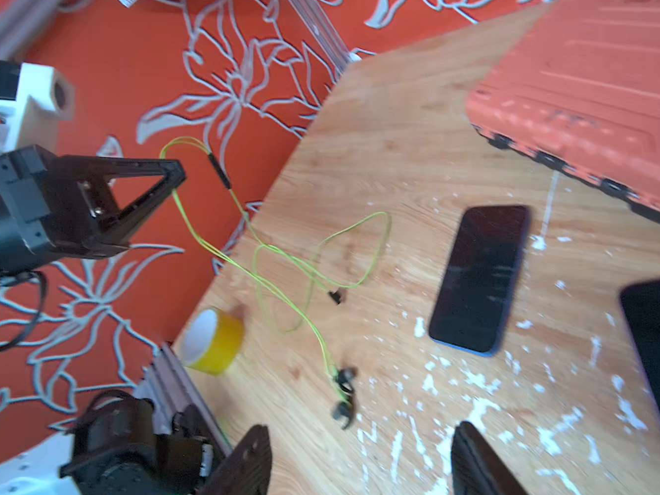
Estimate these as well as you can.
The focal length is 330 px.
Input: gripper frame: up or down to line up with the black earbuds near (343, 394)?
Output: down
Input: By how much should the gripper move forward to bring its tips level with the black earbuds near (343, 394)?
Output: 19.8 centimetres
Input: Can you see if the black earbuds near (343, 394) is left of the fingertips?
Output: yes
